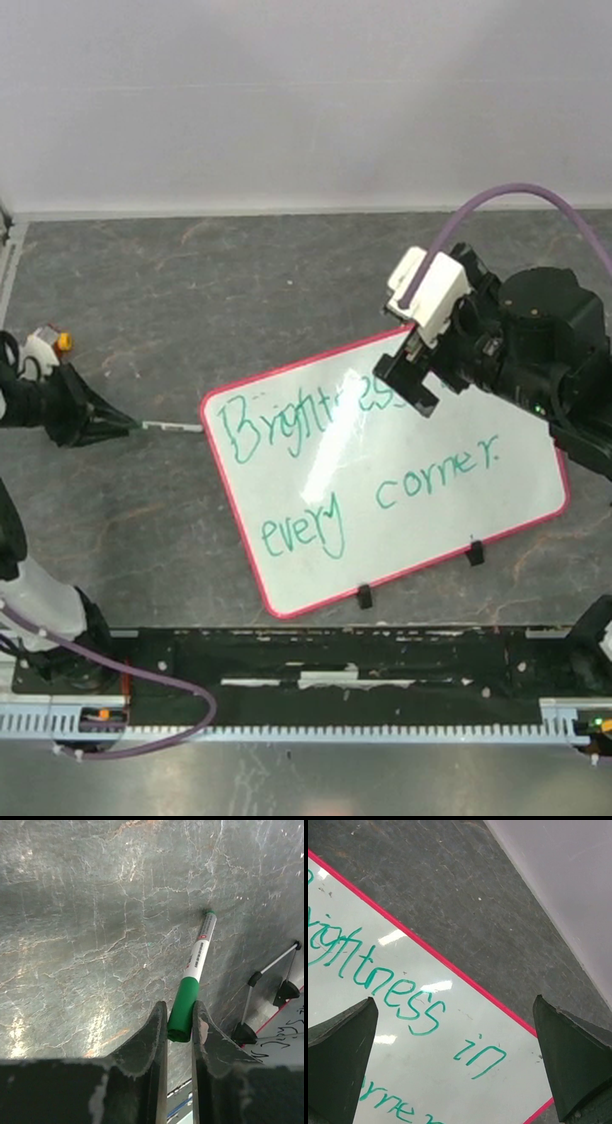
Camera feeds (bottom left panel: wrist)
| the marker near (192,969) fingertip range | 2.4 cm |
